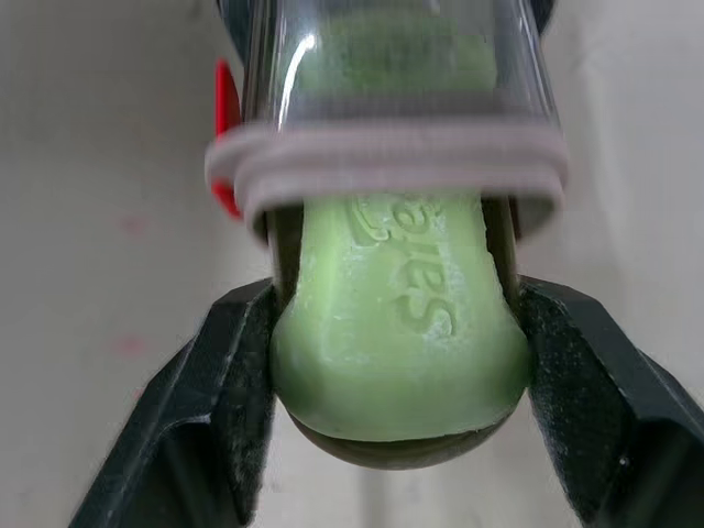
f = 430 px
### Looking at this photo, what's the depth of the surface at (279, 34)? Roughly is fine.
86 mm

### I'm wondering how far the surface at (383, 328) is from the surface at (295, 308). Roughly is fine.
17 mm

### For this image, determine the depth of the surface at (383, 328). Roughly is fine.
76 mm

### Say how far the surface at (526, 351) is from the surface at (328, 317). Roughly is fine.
39 mm

